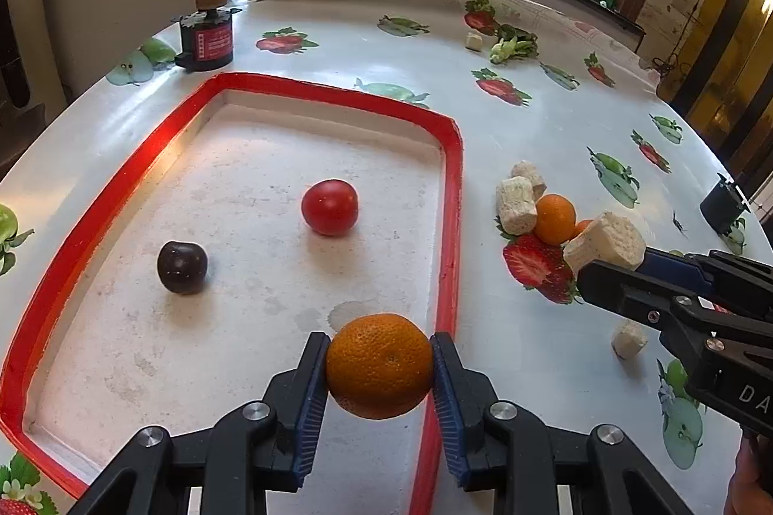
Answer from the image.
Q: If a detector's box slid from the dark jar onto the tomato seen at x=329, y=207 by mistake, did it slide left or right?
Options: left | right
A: right
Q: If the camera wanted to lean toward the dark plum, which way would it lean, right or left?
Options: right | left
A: left
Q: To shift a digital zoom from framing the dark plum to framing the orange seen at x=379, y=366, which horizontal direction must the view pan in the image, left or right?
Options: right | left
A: right
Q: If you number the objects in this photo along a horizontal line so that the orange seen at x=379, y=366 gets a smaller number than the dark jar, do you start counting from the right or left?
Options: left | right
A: right
